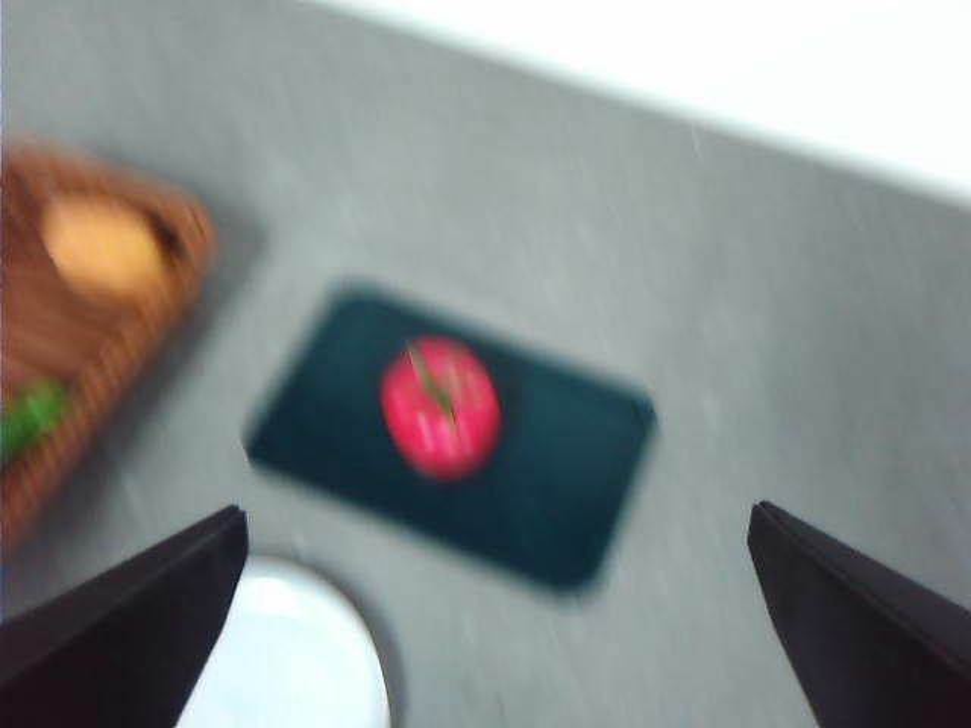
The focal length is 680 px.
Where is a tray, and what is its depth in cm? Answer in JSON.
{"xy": [562, 493], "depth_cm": 48.1}
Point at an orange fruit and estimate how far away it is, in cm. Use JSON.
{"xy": [103, 246], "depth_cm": 46.1}
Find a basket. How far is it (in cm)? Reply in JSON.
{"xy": [91, 319], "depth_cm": 50.9}
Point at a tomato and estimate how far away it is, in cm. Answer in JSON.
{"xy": [440, 407], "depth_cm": 43.2}
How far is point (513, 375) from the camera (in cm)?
51.2
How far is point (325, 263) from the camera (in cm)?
54.5
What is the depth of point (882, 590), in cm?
8.8
